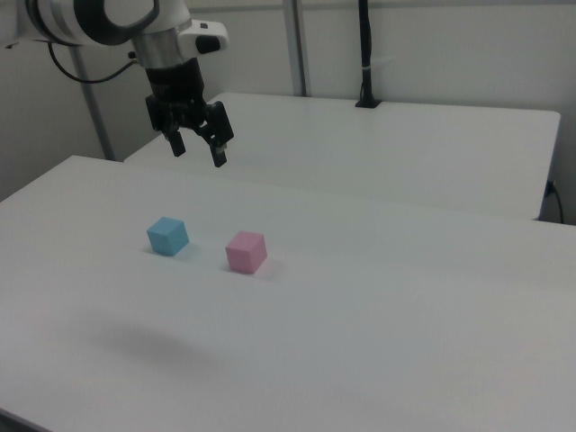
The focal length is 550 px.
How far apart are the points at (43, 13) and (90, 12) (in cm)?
7.7
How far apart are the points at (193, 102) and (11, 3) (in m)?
0.25
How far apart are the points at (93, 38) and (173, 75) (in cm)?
13.5
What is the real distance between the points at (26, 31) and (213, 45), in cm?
23.5
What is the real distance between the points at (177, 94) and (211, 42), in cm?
8.8
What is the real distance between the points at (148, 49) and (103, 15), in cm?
10.7
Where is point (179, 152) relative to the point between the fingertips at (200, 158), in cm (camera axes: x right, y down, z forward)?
-3.7, -1.2, 1.9
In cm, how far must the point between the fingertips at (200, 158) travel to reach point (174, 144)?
5.0
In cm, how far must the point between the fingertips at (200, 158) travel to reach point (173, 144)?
5.0
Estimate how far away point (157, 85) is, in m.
0.77
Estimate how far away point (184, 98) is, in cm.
77.9
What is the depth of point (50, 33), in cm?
67.8
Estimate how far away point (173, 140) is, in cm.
87.9
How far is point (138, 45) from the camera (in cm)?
73.4
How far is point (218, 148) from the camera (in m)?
0.82
